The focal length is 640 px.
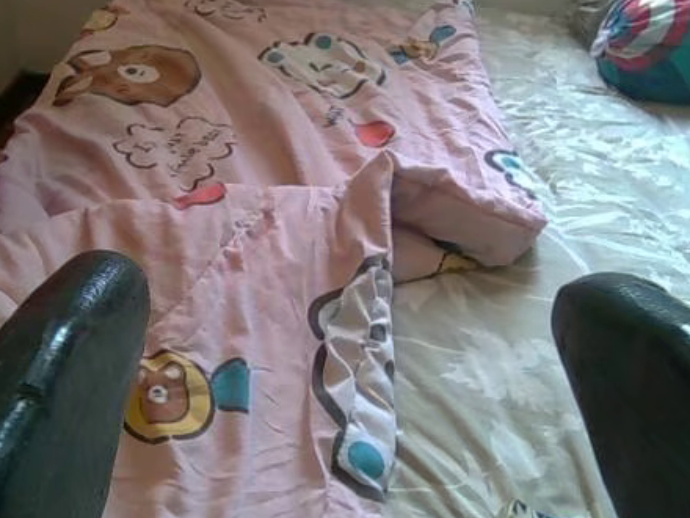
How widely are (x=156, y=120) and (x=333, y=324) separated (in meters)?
0.40

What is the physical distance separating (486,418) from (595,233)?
368 mm

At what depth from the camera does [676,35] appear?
3.560 ft

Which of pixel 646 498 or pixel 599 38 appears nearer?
pixel 646 498

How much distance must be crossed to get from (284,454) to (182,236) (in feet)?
0.63

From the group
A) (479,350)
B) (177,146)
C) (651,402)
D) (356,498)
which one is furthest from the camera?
(177,146)

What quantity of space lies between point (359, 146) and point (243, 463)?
484mm

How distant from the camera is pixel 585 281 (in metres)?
0.10

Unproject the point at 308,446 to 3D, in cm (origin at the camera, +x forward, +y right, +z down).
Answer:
(43.8, -2.6, 13.1)

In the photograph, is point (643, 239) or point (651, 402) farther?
point (643, 239)

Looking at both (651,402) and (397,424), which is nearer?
(651,402)

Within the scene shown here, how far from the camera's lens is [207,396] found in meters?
0.43

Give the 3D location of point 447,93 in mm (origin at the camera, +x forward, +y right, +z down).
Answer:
(965, 154, -250)

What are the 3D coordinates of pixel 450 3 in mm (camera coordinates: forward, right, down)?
(1184, 195, -475)

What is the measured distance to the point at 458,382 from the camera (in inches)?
21.26

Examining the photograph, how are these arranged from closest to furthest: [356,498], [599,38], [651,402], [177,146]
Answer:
[651,402] < [356,498] < [177,146] < [599,38]

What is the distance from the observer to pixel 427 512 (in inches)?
17.39

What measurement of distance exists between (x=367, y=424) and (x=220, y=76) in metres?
0.58

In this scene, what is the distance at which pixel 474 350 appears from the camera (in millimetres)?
575

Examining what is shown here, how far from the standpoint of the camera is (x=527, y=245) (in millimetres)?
675

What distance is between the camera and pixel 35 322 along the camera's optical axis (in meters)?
0.07

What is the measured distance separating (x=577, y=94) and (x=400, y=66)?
1.099 ft

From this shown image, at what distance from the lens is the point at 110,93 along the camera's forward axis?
798 mm
